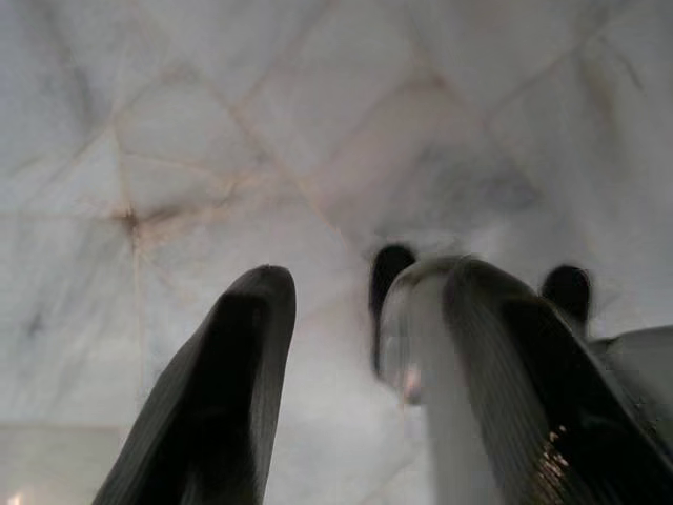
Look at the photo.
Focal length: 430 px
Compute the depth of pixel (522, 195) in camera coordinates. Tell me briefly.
The range from the camera to pixel (522, 195) is 64.7 cm.
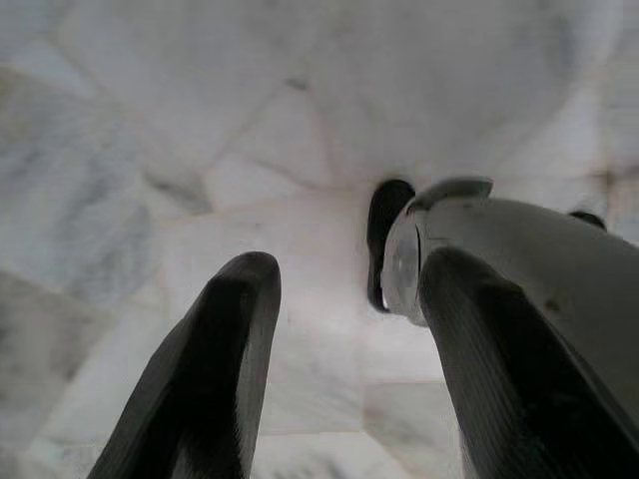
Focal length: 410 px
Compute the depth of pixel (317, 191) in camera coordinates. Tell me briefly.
The range from the camera to pixel (317, 191) is 63.5 cm.
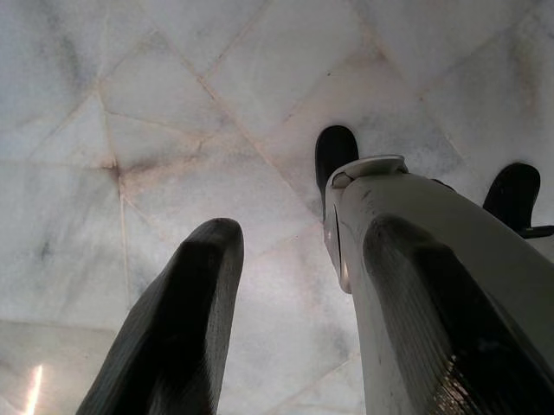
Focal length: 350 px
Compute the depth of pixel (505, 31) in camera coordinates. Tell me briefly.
The range from the camera to pixel (505, 31) is 57.4 cm.
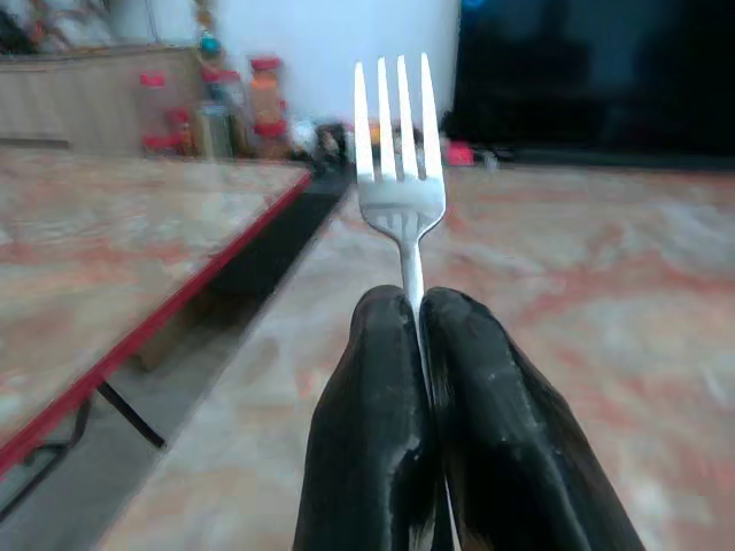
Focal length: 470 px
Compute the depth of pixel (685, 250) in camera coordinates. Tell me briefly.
The range from the camera to pixel (685, 250) is 45.6 cm.
